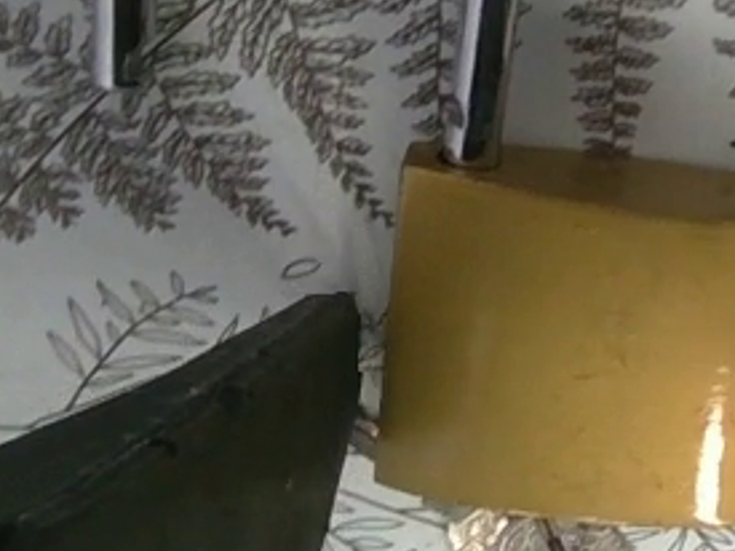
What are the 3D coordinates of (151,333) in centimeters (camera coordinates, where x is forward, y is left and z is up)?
(16.3, 2.7, -0.7)

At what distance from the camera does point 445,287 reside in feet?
0.458

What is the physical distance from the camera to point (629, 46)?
0.136 metres

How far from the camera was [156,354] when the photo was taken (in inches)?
6.49

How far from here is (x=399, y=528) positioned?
0.174 metres

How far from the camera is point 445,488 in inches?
5.90

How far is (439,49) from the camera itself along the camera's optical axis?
0.139 metres

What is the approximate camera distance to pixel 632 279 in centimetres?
13.1

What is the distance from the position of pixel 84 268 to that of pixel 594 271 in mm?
67

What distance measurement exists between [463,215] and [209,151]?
0.112 ft

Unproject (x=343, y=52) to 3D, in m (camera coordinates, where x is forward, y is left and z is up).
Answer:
(0.141, 0.003, 0.027)

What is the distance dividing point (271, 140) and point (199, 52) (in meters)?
0.013

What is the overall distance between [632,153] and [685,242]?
0.018 meters

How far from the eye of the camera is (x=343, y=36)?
14.0cm

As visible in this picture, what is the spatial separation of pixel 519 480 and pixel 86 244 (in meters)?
0.062

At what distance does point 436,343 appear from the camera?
14.3 cm

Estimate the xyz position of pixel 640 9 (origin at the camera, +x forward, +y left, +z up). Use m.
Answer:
(0.133, -0.032, 0.032)

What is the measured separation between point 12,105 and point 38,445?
0.059 meters
